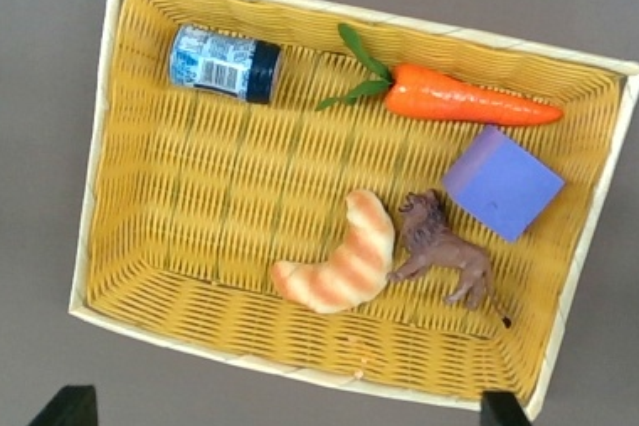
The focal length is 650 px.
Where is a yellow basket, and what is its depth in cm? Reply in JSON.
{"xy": [209, 186], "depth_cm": 49.4}
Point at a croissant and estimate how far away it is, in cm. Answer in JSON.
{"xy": [337, 283], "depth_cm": 46.0}
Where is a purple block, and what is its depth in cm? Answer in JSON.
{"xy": [496, 181], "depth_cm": 43.3}
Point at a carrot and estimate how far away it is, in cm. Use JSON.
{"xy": [419, 93], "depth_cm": 44.0}
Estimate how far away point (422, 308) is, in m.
0.498
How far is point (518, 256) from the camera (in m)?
0.488
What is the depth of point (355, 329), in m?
0.482
